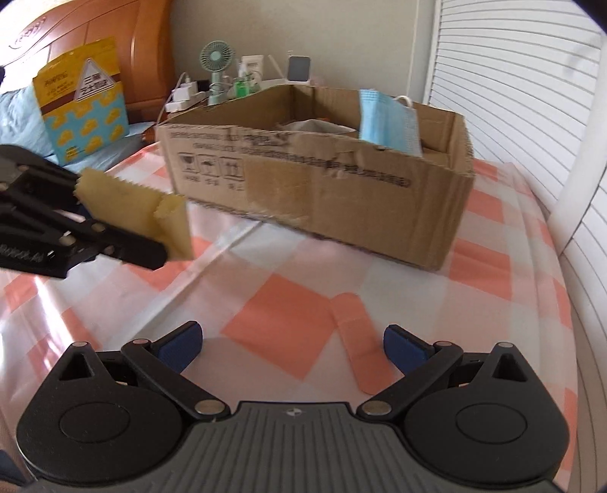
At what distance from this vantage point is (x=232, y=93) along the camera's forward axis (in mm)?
756

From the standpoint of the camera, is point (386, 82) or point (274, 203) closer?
point (274, 203)

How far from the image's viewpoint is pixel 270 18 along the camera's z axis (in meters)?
0.683

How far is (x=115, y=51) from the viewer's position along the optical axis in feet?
1.544

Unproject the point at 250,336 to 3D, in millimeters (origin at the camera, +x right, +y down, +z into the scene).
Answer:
(-26, 43, 156)

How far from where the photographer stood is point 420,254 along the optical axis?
17.6 centimetres

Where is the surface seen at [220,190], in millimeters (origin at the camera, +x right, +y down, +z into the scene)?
(-64, -59, 227)

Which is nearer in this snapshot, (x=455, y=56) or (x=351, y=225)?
(x=351, y=225)

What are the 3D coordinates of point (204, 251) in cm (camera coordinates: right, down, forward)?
(-6.9, -0.7, 20.7)

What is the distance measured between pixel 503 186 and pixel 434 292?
253 millimetres

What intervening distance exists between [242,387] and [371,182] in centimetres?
13.6

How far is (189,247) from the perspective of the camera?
0.163 meters

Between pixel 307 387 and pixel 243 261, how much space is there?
0.101 metres

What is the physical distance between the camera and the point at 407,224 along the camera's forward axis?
16.7cm

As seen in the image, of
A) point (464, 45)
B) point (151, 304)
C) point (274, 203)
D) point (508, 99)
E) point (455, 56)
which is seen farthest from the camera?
point (455, 56)

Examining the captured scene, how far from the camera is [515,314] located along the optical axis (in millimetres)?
155

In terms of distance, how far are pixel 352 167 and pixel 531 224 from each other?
24.8 cm

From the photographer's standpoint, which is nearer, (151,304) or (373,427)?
(373,427)

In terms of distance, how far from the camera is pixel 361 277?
0.187m

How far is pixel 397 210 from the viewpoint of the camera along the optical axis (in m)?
0.164

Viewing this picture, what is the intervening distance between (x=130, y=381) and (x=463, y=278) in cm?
21.0

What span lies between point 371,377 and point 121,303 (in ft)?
0.548

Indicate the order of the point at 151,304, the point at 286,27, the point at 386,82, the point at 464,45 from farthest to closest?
the point at 386,82
the point at 286,27
the point at 464,45
the point at 151,304
